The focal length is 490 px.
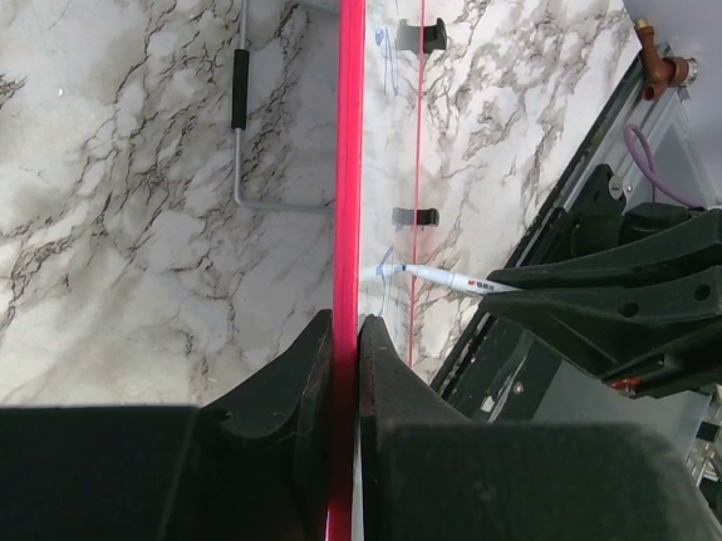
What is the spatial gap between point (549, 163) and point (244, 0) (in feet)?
1.15

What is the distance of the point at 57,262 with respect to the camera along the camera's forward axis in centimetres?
28.7

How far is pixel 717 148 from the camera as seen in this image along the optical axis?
2.305ft

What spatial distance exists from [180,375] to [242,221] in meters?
0.11

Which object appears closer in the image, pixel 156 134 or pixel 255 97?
pixel 156 134

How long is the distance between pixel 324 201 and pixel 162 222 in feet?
0.40

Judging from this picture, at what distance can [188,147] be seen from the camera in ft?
1.06

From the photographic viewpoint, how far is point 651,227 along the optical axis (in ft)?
1.55

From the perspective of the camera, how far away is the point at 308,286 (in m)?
0.38

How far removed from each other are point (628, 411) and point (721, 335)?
1.698 ft

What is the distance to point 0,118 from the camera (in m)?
0.27

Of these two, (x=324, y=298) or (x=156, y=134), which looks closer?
(x=156, y=134)

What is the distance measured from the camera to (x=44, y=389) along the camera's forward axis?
11.37 inches

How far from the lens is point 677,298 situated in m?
0.21

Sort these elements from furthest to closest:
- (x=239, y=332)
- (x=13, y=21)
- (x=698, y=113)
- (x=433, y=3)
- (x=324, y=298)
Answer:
1. (x=698, y=113)
2. (x=433, y=3)
3. (x=324, y=298)
4. (x=239, y=332)
5. (x=13, y=21)

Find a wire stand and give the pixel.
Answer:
(240,91)

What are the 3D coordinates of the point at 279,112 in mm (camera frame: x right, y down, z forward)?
(-59, -114, 354)

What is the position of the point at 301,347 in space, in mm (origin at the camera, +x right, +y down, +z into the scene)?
(-13, 17, 111)
